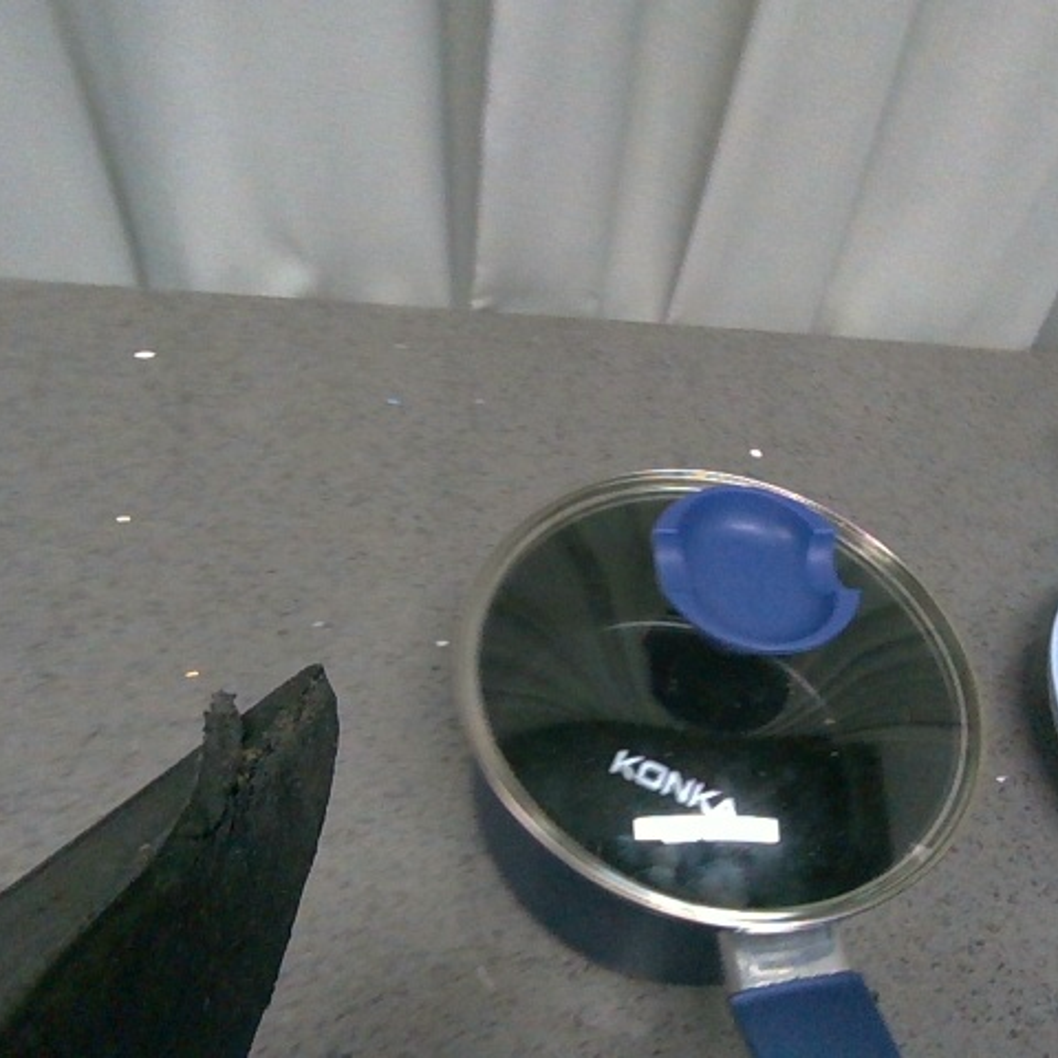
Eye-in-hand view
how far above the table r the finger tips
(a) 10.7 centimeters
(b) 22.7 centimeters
b
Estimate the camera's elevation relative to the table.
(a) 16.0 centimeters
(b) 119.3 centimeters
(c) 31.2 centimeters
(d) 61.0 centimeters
c
